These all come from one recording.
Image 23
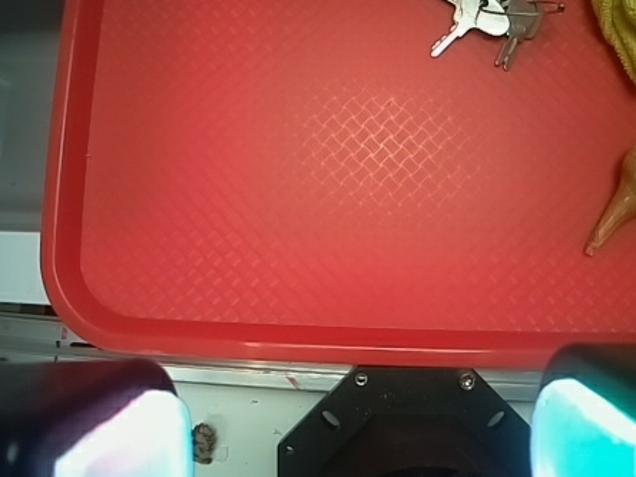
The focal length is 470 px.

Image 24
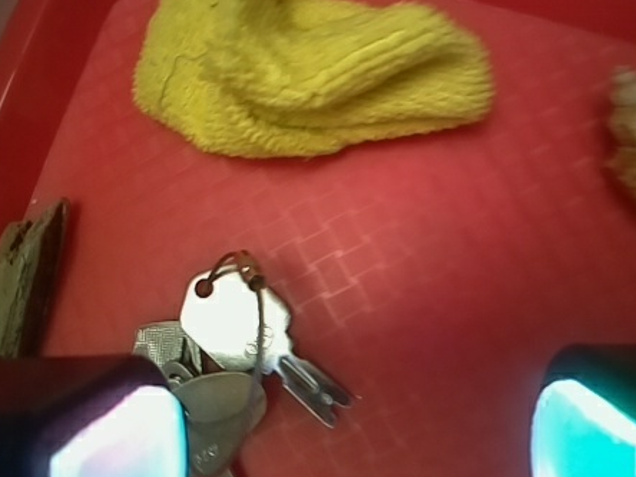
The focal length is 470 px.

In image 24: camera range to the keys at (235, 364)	5 in
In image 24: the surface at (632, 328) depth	4 in
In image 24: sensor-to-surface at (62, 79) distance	6 in
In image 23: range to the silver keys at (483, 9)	11 in
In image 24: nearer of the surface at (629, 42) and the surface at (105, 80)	the surface at (629, 42)
